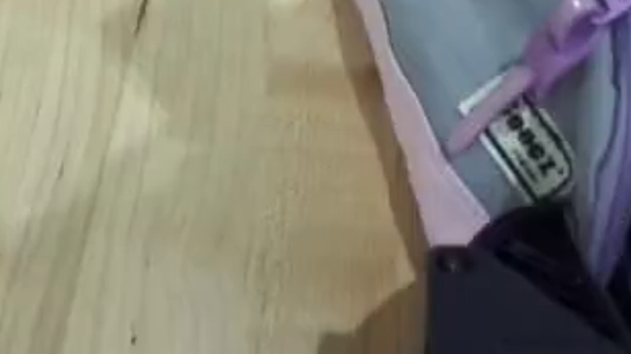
Estimate depth: point 17,328. Give it in cm. A rough figure will do. Say it as you would aloud.
Twenty-one centimetres
Compute the depth of point 228,219 in camera coordinates. Give it in cm. A rough figure will do. Say it as you would aloud.
Twenty-four centimetres
If you stretched a string from point 228,219 straight to point 308,314, how long would it be? Give it in cm. A rough figure will do. Say it as you would aloud.
Four centimetres
depth of point 308,314
Give it in cm. A rough figure will do. Say it as you would aloud.
Twenty-three centimetres
Determine whether point 322,101 is positioned at a distance of less than 20 centimetres from the camera. Reply YES or NO.
NO
What is the true 3D distance from point 23,80 to point 5,105? Give it in cm. A rough figure will do. Say it as you would aloud.
One centimetre
